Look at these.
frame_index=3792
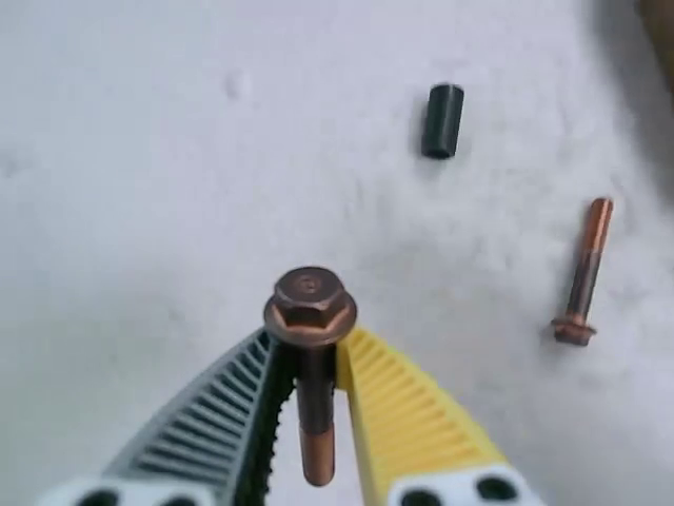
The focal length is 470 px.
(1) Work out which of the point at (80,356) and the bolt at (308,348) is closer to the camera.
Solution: The bolt at (308,348).
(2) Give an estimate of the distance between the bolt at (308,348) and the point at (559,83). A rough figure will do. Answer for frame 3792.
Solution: Roughly 23 centimetres.
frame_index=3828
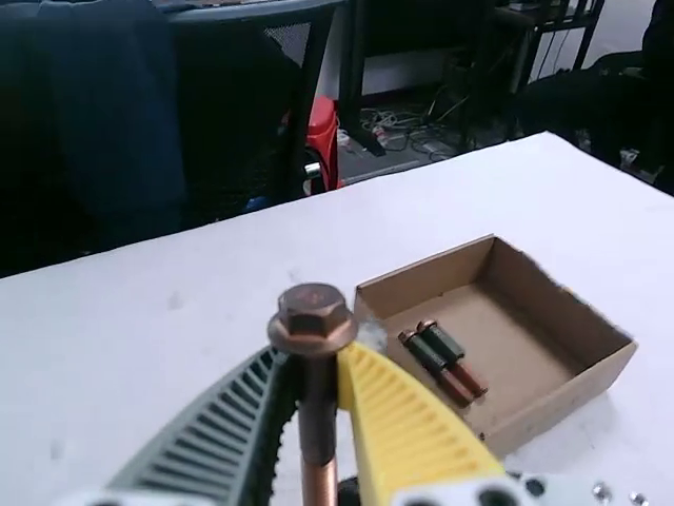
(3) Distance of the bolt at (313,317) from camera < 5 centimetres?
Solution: No.
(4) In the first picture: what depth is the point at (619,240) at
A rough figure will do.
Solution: Roughly 24 centimetres.
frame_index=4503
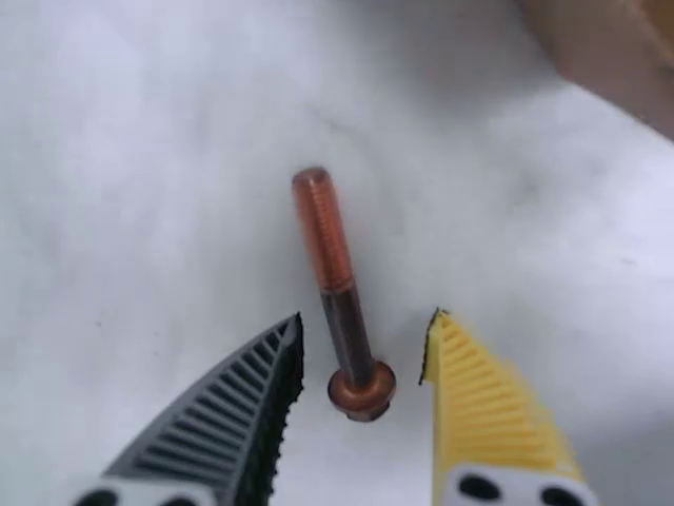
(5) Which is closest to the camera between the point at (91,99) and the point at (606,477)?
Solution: The point at (91,99).
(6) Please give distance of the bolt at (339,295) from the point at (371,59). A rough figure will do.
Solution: Roughly 6 centimetres.
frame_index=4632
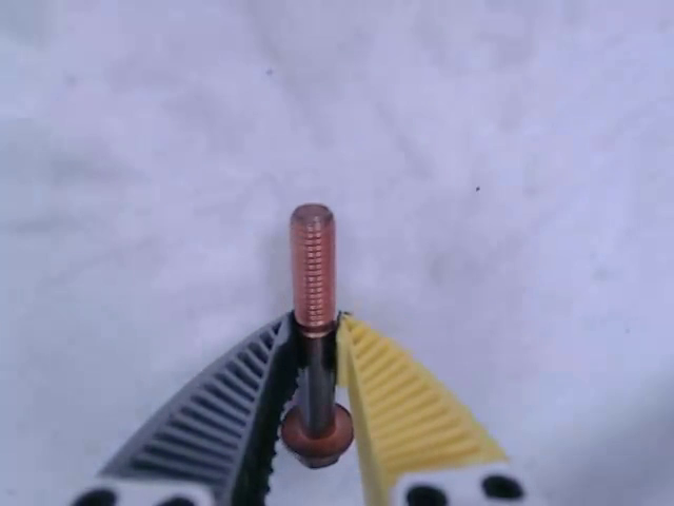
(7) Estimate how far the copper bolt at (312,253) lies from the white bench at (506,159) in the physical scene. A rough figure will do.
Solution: Roughly 6 centimetres.
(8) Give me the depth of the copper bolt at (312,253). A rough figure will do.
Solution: Roughly 11 centimetres.
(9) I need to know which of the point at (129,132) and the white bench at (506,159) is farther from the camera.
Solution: The white bench at (506,159).
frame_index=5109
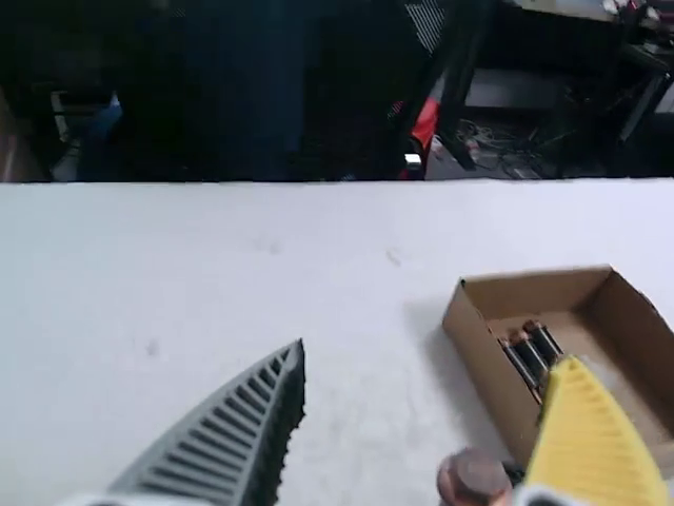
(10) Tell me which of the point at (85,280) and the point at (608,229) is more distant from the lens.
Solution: The point at (608,229).
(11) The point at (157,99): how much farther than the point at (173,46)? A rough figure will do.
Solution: Roughly 7 centimetres.
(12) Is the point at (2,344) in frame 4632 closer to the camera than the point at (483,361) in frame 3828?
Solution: Yes.
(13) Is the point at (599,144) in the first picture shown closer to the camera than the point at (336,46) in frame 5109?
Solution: Yes.
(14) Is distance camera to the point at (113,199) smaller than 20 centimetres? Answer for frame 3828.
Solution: No.
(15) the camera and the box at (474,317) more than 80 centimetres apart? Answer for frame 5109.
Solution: No.
